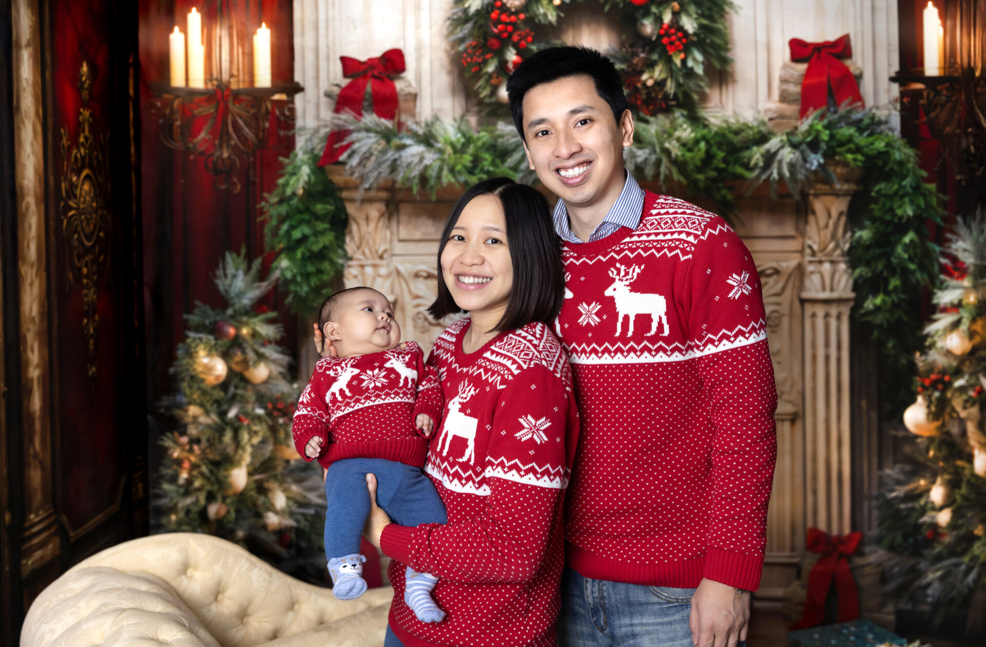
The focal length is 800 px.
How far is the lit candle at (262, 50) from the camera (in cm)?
361.7
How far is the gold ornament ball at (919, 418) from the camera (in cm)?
342.4
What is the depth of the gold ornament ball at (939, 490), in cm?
338.1
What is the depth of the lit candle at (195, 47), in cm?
359.8
